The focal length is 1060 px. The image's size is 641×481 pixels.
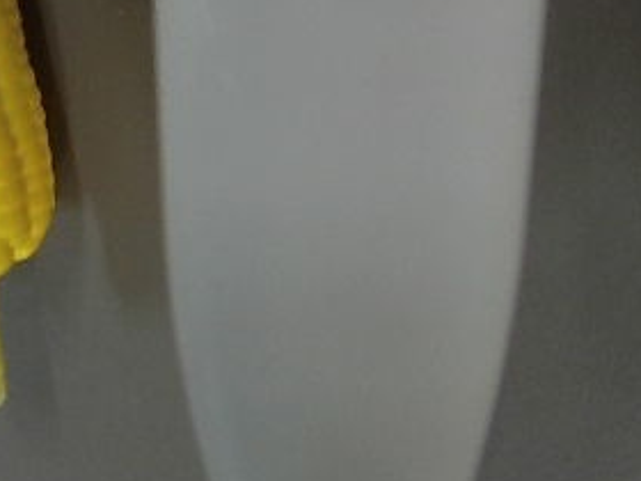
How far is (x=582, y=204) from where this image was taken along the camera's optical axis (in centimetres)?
18.3

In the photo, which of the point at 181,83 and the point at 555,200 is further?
the point at 555,200

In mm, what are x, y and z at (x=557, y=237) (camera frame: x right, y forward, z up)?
(41, 187, 1)

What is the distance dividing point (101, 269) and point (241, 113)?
13.1cm

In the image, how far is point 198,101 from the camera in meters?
0.110

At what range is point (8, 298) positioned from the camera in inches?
9.70

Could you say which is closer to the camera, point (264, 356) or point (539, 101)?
point (264, 356)

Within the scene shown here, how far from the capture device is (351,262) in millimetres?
109

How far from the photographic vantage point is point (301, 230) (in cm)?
10.9

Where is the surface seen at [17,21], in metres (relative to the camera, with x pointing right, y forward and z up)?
(-0.058, 0.196, 0.042)

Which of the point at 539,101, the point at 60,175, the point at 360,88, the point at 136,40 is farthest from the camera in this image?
the point at 60,175

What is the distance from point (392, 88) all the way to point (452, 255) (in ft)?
0.063

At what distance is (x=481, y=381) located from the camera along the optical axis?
12.0 centimetres

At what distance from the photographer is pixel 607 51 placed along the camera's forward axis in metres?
0.171

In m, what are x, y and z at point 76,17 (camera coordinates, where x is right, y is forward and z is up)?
(-0.049, 0.206, 0.044)

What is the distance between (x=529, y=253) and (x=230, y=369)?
88mm

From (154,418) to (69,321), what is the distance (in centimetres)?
2.9

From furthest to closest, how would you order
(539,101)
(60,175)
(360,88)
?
1. (60,175)
2. (539,101)
3. (360,88)

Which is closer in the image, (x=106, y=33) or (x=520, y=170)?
(x=520, y=170)

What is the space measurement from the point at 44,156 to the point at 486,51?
4.71 inches

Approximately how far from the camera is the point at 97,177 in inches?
8.69

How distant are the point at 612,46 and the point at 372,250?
0.080 m

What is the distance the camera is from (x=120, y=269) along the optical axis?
0.749ft
